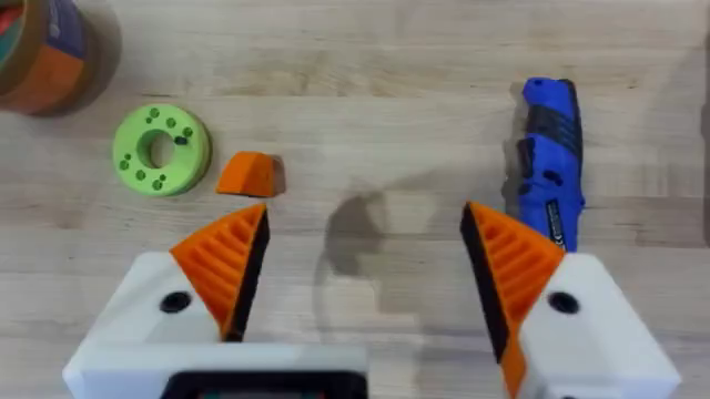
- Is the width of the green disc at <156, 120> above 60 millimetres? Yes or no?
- Yes.
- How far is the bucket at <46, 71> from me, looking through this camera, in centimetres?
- Approx. 34.9 centimetres.
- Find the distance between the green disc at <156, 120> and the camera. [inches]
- Approx. 15.1 inches.
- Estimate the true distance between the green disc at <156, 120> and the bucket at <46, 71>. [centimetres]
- Approx. 9.3 centimetres.
